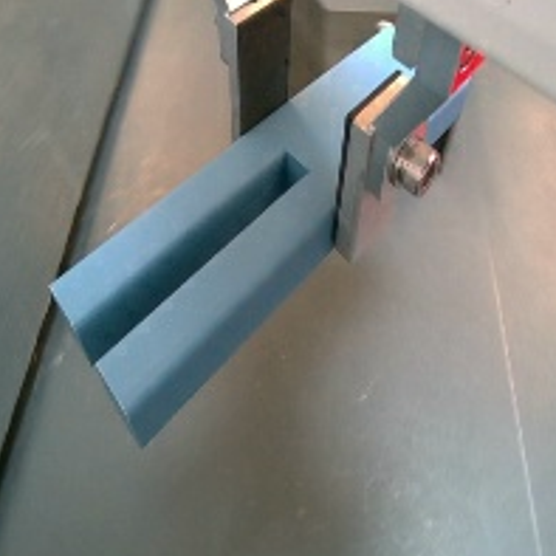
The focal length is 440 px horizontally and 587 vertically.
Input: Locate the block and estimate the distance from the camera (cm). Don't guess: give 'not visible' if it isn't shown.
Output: (218, 266), 12.7cm
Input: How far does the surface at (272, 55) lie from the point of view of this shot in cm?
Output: 14.9cm
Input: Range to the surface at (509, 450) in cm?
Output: 21.4cm
